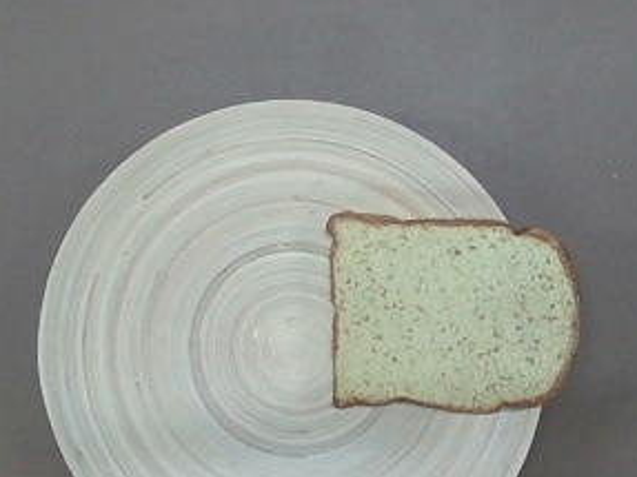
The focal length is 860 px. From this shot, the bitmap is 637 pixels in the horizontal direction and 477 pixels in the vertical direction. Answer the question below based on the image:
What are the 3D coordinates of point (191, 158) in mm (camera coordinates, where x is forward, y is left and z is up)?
(509, 73, 46)

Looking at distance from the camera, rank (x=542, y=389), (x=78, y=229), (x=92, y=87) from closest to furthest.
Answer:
1. (x=542, y=389)
2. (x=78, y=229)
3. (x=92, y=87)

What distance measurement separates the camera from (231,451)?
1.736ft

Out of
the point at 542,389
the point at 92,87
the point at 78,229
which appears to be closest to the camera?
the point at 542,389

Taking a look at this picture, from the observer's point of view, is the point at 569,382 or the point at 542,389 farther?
the point at 569,382

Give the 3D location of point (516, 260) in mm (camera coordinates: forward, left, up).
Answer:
(465, -108, -12)

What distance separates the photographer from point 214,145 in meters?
0.507

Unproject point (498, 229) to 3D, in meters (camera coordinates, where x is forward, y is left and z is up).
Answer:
(0.468, -0.098, 0.004)

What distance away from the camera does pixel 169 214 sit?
0.518m

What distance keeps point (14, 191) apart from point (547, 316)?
33.6cm

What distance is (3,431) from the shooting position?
21.93 inches

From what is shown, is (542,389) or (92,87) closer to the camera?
(542,389)

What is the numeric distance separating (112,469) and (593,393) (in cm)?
30.0

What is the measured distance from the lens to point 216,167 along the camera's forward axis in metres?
0.512

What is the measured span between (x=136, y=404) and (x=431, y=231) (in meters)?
0.210

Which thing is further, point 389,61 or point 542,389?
point 389,61

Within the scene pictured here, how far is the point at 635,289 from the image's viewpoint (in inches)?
20.42

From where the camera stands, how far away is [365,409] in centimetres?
52.5

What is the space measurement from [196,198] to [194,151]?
0.092 feet

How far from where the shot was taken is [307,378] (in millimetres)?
528

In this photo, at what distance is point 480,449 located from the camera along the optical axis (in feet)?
1.634

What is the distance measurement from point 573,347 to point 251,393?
7.76 inches

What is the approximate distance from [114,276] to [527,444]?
0.864ft
